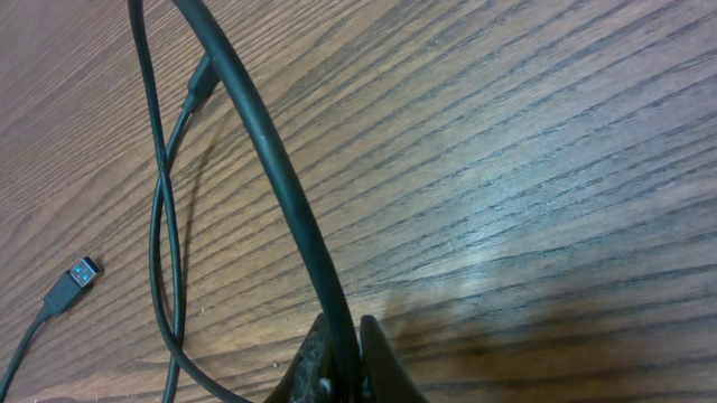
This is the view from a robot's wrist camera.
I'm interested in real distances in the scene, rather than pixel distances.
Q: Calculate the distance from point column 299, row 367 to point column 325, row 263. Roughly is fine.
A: approximately 20 mm
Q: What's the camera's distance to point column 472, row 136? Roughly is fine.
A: approximately 134 mm
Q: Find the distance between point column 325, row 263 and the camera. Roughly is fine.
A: approximately 65 mm
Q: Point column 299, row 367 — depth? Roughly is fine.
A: approximately 66 mm
